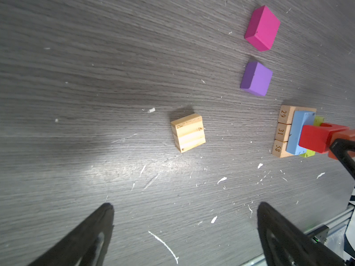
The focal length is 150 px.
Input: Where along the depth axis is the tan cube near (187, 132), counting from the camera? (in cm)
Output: 14.8 centimetres
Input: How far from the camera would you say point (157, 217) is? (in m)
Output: 0.178 metres
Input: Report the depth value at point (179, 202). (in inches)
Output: 7.3 inches
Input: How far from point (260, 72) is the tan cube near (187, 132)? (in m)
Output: 0.108 metres
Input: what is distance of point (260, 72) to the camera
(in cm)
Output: 16.4 centimetres
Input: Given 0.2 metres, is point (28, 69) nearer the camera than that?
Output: yep
